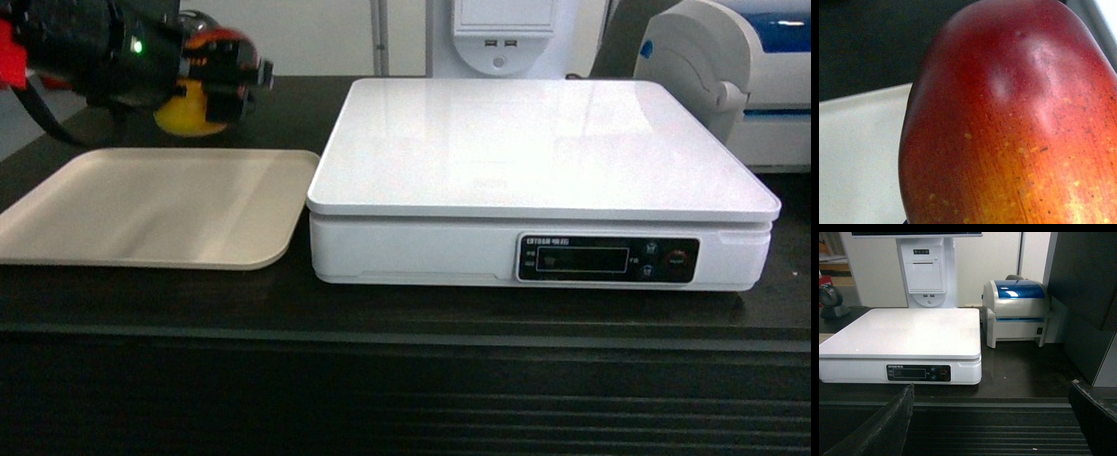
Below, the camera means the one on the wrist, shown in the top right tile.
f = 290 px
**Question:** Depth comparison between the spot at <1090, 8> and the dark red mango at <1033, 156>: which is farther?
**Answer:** spot at <1090, 8>

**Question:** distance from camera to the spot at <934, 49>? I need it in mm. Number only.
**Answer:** 77

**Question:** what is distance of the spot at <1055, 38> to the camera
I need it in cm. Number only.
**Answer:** 6.7

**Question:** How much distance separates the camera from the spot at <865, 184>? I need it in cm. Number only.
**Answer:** 25.2

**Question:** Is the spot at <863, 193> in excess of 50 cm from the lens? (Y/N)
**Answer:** N.

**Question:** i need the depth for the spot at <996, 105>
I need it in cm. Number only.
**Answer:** 6.2

